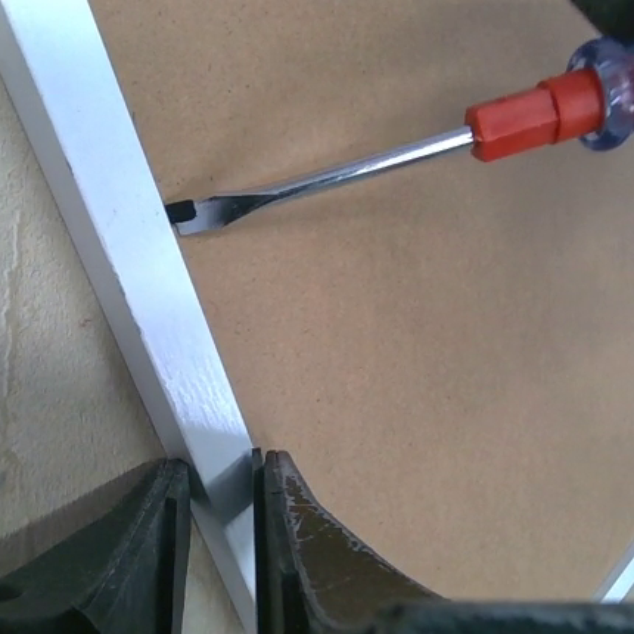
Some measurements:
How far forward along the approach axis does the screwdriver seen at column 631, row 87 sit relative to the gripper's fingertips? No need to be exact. Roughly 0.03 m ahead of the tips.
